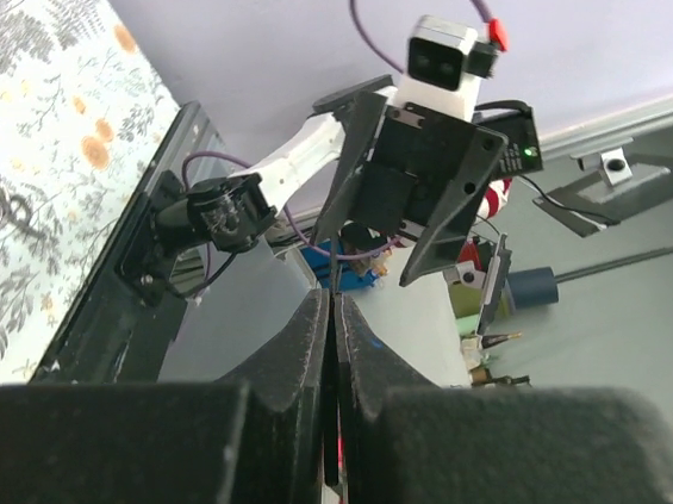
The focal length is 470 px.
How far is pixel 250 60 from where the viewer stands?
0.724 m

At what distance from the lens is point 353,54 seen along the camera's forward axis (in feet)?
2.352

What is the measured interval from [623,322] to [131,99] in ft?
9.158

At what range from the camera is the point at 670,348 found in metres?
2.445

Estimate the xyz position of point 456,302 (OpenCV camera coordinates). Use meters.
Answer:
(0.710, 0.295, 2.767)

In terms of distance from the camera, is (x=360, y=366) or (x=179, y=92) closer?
(x=360, y=366)

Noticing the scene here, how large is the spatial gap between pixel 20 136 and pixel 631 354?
9.418 feet

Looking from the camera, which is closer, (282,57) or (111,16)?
(111,16)

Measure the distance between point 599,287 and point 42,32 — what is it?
2.948 meters

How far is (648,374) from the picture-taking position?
7.930 feet

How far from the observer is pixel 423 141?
0.341m

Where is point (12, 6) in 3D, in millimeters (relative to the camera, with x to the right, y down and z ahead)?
(-330, -249, 465)

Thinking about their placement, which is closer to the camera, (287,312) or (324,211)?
(324,211)

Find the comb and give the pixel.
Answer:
(331, 354)

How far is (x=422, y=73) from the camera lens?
1.087 feet

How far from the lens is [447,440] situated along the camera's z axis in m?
0.032

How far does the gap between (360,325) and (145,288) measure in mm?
478

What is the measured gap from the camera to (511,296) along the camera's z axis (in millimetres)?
2595
